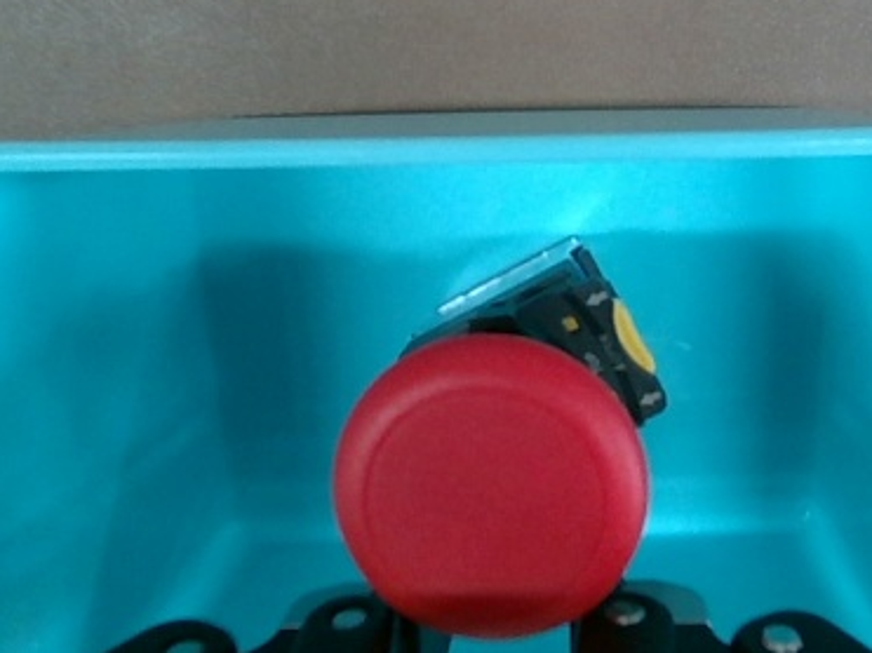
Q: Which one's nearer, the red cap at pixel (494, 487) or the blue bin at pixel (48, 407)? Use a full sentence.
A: In the comparison between the red cap at pixel (494, 487) and the blue bin at pixel (48, 407), the closer to the camera is the red cap.
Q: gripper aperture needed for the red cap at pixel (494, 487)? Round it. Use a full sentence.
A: From the image, the width of the red cap at pixel (494, 487) is estimated at 4 centimetres.
